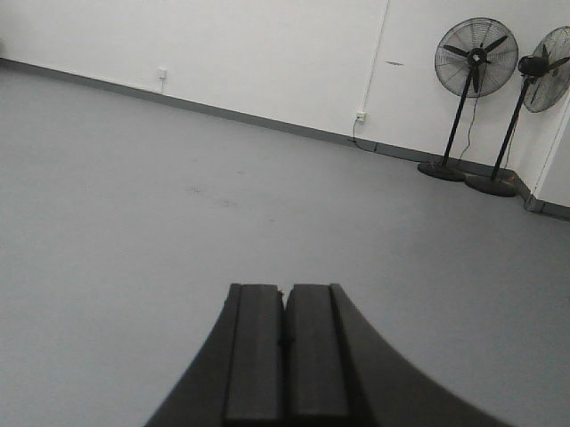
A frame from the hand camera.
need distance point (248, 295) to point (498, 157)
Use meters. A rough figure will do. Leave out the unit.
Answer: 3.8
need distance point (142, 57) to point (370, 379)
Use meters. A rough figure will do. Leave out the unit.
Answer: 4.8
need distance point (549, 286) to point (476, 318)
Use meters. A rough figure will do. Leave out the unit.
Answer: 0.6
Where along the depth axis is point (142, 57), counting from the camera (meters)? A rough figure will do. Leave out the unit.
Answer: 4.4
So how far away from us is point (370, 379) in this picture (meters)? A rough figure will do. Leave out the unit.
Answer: 0.1
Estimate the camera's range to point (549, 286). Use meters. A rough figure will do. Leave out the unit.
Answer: 2.2
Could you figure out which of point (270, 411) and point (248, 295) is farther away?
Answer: point (248, 295)
